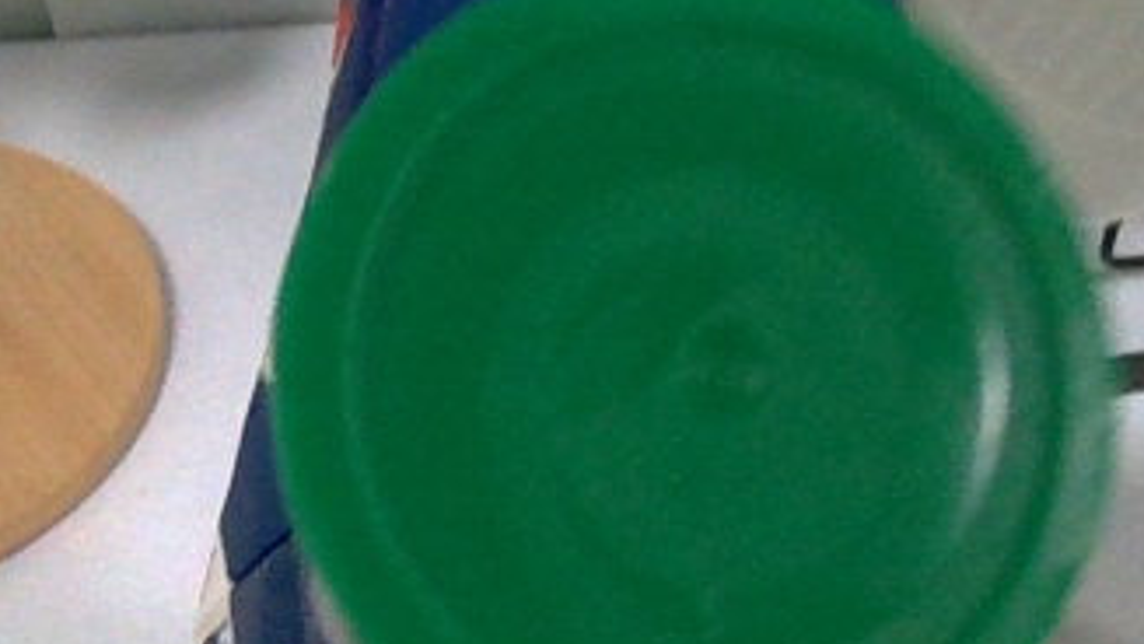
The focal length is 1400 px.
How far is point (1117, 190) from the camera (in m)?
0.250
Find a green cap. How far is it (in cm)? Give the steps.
Pixel: (690, 369)
Endpoints: (284, 493), (1104, 434)
Apparent span = sqrt((1104 - 284)**2 + (493 - 434)**2) = 822 px
Real span ~ 3.4 cm
Distance from the camera = focal length * real span / apparent span = 1400 * 3.4 / 822 = 5.8 cm
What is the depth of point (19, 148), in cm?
32.2
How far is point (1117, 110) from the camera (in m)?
0.222
